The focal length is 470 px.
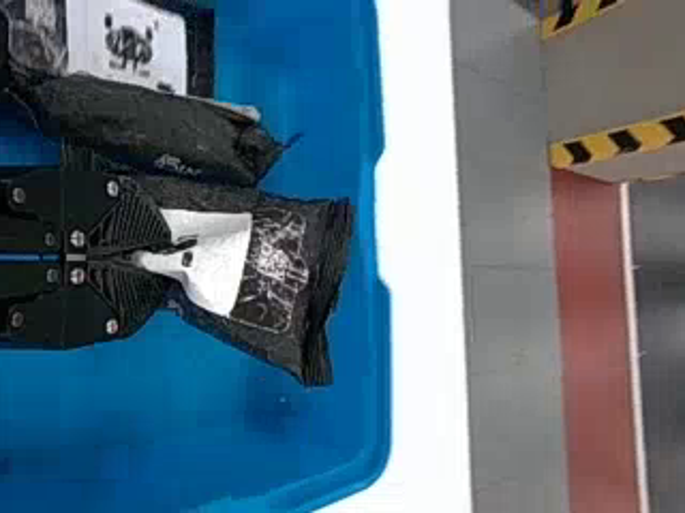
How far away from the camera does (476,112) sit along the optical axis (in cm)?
185.3

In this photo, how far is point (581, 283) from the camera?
234.9cm

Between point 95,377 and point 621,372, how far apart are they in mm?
2919

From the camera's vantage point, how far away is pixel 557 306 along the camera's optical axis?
217.7 cm

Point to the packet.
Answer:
(283, 266)

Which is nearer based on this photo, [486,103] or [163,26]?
[163,26]

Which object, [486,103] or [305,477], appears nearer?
[305,477]

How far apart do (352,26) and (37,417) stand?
29.4 centimetres

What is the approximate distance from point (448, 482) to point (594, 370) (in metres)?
2.284

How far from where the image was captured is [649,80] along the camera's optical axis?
1.898m

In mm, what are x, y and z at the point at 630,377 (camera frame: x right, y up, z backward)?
(1599, -675, -2675)

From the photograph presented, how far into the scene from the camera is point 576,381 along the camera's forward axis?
2249mm

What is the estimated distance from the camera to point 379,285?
0.292 meters

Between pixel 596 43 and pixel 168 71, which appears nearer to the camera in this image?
pixel 168 71

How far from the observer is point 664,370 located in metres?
3.037

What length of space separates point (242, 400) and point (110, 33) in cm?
22.9

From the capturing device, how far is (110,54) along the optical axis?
234 millimetres

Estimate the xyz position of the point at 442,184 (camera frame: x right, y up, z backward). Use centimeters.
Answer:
(9.5, 7.0, -45.7)
